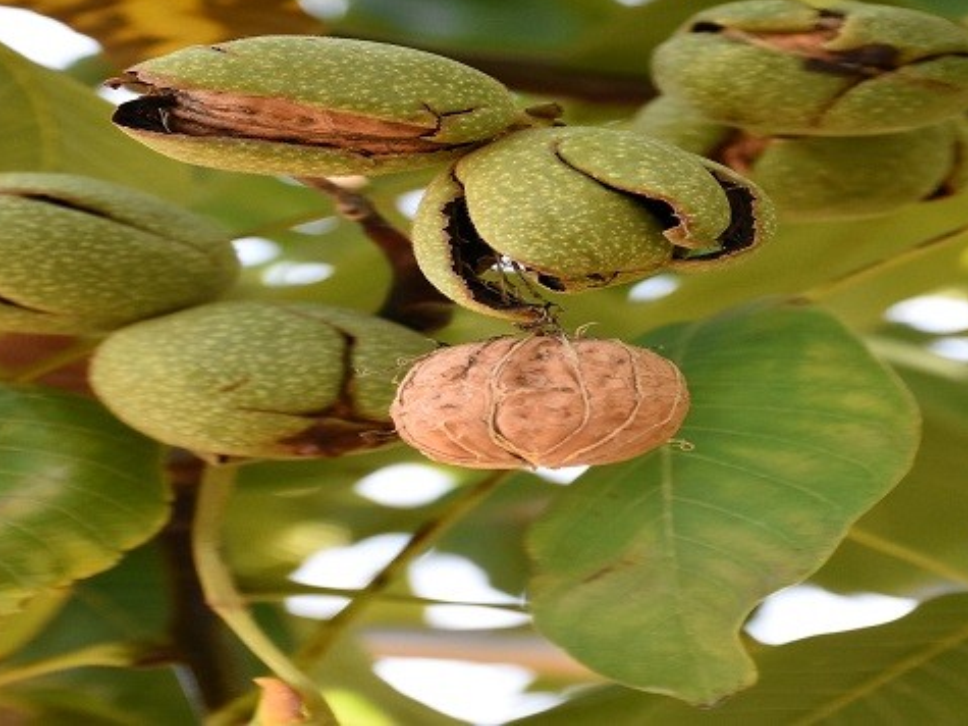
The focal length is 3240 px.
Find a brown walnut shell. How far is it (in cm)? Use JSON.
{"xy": [539, 402], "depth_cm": 37.6}
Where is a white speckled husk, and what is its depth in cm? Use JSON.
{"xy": [812, 82], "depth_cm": 43.7}
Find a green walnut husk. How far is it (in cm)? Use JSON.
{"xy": [31, 255], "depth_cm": 42.8}
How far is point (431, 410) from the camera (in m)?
0.378
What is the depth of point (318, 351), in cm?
42.6
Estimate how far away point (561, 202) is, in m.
0.374
